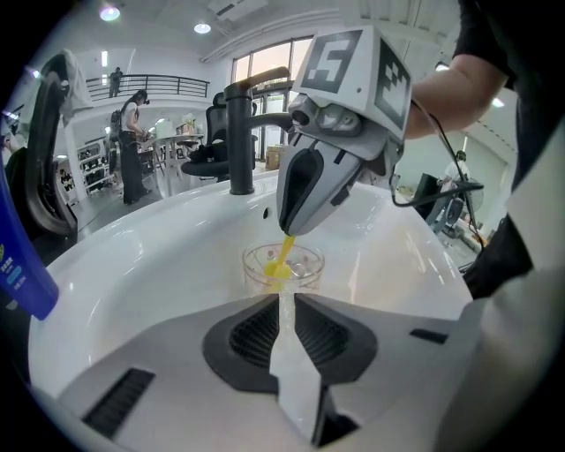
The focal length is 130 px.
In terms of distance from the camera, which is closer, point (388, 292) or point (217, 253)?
point (217, 253)

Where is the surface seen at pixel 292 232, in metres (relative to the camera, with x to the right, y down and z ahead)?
(0.010, 0.008, 0.149)

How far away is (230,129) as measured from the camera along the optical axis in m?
0.171

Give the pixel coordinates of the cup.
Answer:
(305,264)

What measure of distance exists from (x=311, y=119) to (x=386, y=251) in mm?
271

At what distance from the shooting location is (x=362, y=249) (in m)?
0.284

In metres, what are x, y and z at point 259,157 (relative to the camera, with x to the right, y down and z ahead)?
(-0.818, -2.350, 4.250)

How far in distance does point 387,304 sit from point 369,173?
202mm

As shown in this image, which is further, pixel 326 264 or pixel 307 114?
pixel 326 264

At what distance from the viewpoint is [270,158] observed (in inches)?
131.53

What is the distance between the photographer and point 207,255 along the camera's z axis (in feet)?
0.444

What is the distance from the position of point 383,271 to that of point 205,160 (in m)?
1.251

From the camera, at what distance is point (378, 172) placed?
0.386ft

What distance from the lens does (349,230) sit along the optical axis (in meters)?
0.352

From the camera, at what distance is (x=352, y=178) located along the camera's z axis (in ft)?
0.352

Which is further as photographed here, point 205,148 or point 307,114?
point 205,148

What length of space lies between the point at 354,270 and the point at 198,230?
0.281 metres

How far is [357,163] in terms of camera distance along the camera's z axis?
0.094 meters
